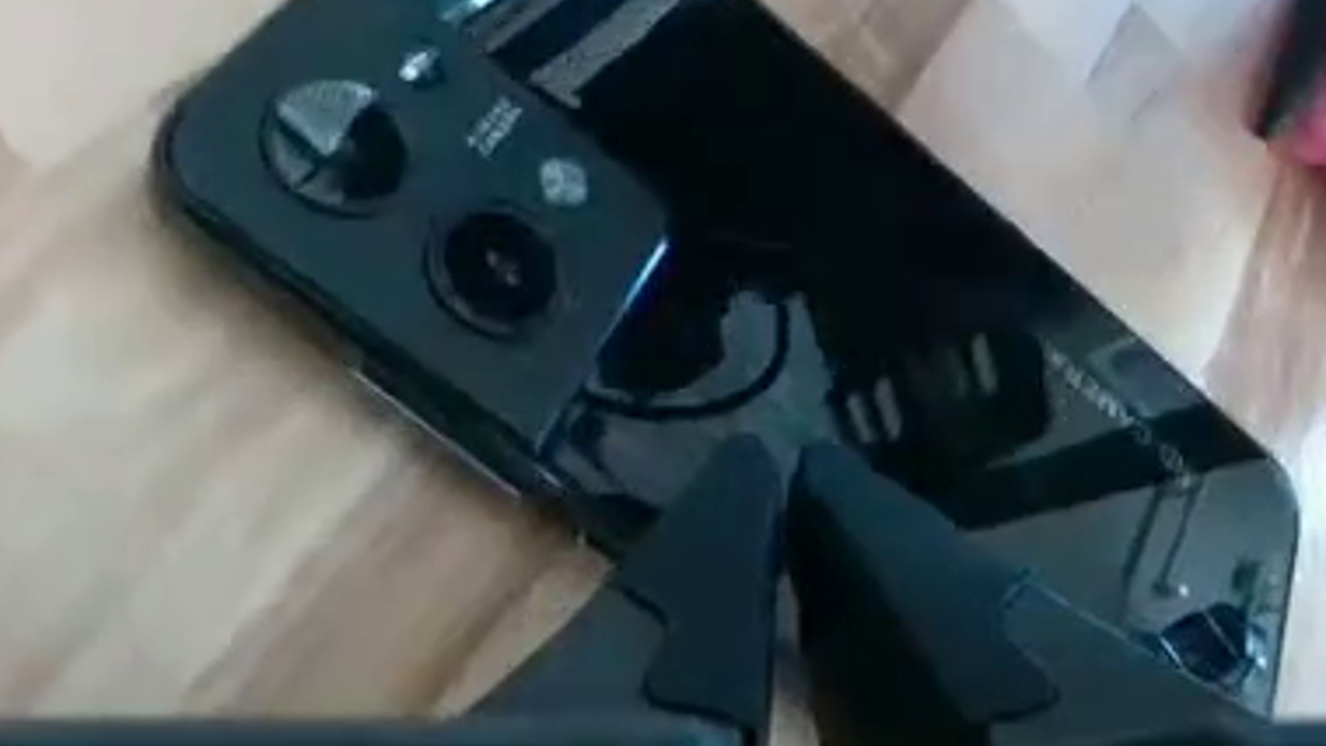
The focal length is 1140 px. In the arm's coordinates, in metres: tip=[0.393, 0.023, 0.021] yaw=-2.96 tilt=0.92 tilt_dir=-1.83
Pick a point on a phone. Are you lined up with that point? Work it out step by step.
Phone: at (715, 362)
Where the gripper would land, going straight down: (695, 542)
Error right in the image ~ -0.003 m
Error up in the image ~ 0.017 m
Image right, in the arm's axes = (cos(yaw), sin(yaw)) = (cos(-2.96), sin(-2.96)) = (-0.984, -0.181)
Image up, in the arm's axes = (-sin(yaw), cos(yaw)) = (0.181, -0.984)
Move = error right * image right + error up * image up = -0.003 * (-0.984, -0.181) + 0.017 * (0.181, -0.984) = (0.006, -0.016) m
Goal = tip + move = (0.393, 0.023) + (0.006, -0.016) = (0.399, 0.007) m
Distance to move = sqrt(0.006**2 + (-0.016)**2) = 0.017 m
Lined up (within 0.02 m)? 0.017 < 0.02, so yes
